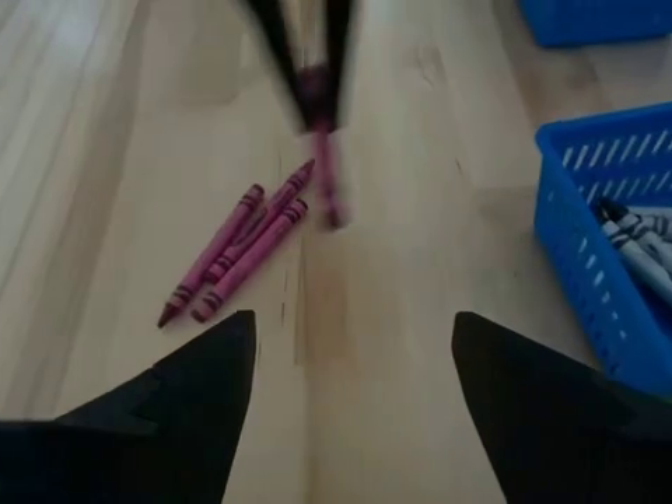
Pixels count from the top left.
Between pixel [583, 451] and pixel [151, 115], the one that lies farther from the camera is pixel [151, 115].
The distance from pixel [44, 83] to pixel [563, 388] is 380 mm.
Pixel [11, 389] lies at a distance from pixel [583, 451] of about 231 mm.
Looking through the camera, pixel [643, 342] is about 148 mm away.
